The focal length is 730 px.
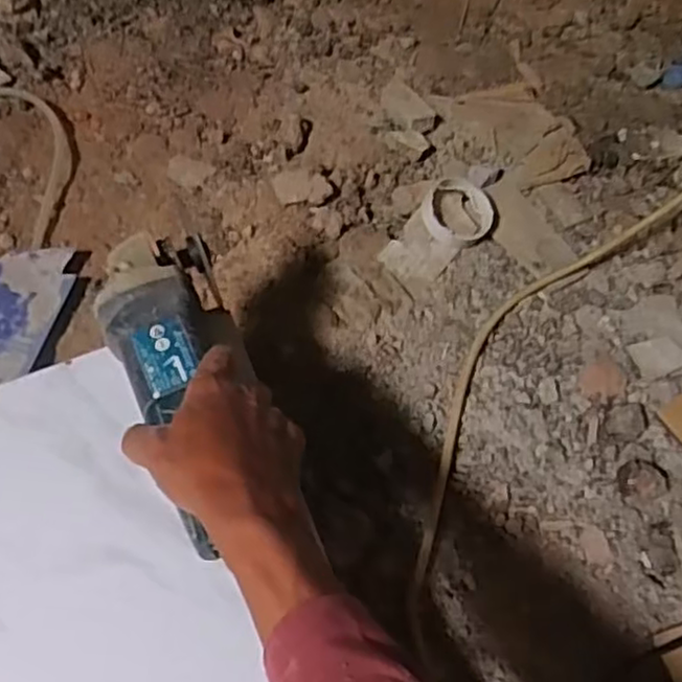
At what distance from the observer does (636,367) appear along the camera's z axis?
731 millimetres

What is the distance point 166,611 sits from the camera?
0.483 meters

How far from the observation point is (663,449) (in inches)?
26.81

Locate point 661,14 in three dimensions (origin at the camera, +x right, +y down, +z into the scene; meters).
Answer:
(0.467, -0.476, 1.066)

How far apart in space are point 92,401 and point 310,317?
0.779 feet

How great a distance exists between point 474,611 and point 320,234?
409 mm

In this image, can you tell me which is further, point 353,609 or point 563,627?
point 563,627

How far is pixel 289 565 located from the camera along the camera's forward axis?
0.353 m

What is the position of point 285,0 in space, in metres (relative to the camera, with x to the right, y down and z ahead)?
(-0.079, -0.482, 1.034)

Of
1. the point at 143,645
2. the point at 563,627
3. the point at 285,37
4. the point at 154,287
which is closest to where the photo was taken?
the point at 143,645

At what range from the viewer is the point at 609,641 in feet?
1.914

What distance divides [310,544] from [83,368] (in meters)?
0.287

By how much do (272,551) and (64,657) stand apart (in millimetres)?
212

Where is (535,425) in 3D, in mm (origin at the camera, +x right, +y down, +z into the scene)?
(182, 79, 684)

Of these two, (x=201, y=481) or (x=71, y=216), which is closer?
(x=201, y=481)

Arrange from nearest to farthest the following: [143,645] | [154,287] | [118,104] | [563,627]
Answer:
[143,645]
[154,287]
[563,627]
[118,104]

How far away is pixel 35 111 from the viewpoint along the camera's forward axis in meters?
0.879

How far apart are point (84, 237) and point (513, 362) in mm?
480

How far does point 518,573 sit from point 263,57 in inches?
28.56

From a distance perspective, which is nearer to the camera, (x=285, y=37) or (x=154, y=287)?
(x=154, y=287)

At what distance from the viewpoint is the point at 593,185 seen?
0.871m

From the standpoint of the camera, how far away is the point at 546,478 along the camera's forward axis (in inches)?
25.99

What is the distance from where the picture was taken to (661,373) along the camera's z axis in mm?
726
